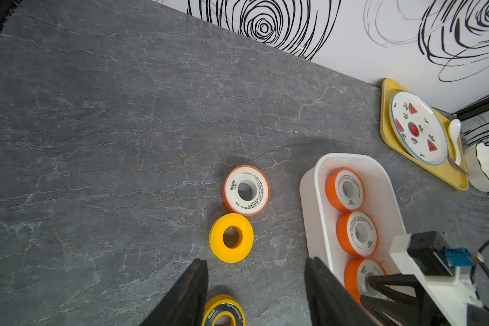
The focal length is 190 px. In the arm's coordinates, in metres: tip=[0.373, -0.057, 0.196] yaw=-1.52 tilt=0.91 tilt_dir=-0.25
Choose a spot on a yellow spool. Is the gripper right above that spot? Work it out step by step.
Yellow spool: pixel (234, 254)
Spot straight below the gripper: (207, 250)
Gap right in the picture ≈ 0.032 m
Gap up in the picture ≈ -0.005 m
Picture right, in the arm's axes = (cos(yaw), sin(yaw)) = (cos(-1.52), sin(-1.52)) = (0.051, -0.999)
Picture up, in the arm's axes = (-sin(yaw), cos(yaw)) = (0.999, 0.051)
Move = gap right × picture right + gap up × picture up = 0.032 × (0.051, -0.999) + (-0.005) × (0.999, 0.051) = (-0.003, -0.032) m
Goal = tip + move = (0.373, -0.057) + (-0.003, -0.032) = (0.370, -0.089) m
Distance to move = √((-0.003)² + (-0.032)²) = 0.032 m
Lined up (within 0.02 m)? 0.032 ≥ 0.02, so no
